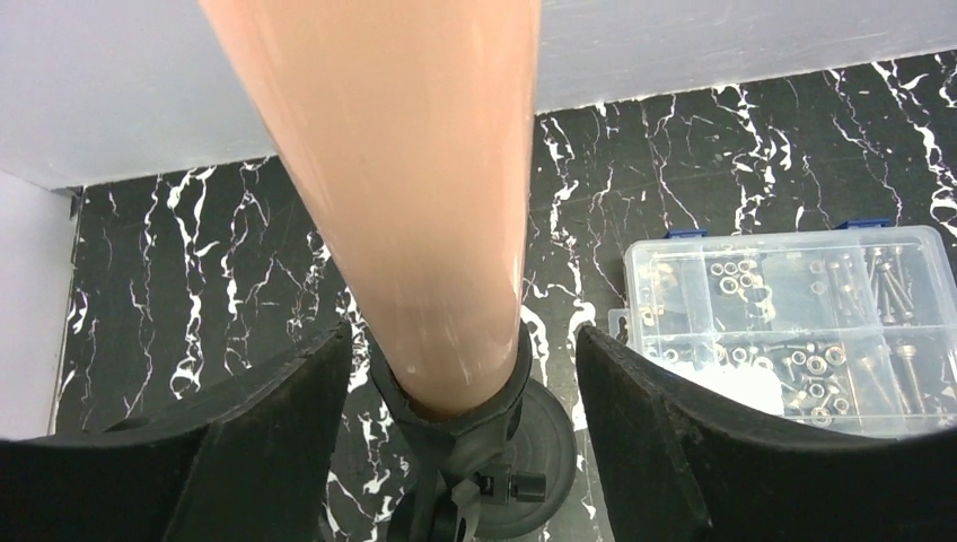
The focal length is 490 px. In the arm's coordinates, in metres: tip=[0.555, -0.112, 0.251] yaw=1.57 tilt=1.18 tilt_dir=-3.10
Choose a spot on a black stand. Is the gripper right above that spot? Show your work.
Black stand: pixel (480, 440)
Going straight down, the gripper lands at: (461, 333)
Gap right in the image ≈ 0.007 m
Gap up in the image ≈ -0.031 m
Image right, in the arm's axes = (cos(yaw), sin(yaw)) = (cos(1.57), sin(1.57)) = (0.001, 1.000)
Image up, in the arm's axes = (-sin(yaw), cos(yaw)) = (-1.000, 0.001)
Move = gap right × image right + gap up × image up = 0.007 × (0.001, 1.000) + (-0.031) × (-1.000, 0.001) = (0.031, 0.007) m
New position = tip + move = (0.555, -0.112) + (0.031, 0.007) = (0.586, -0.105) m
Length of the move = √(0.031² + 0.007²) = 0.032 m
Lined up (within 0.02 m)? 0.032 ≥ 0.02, so no
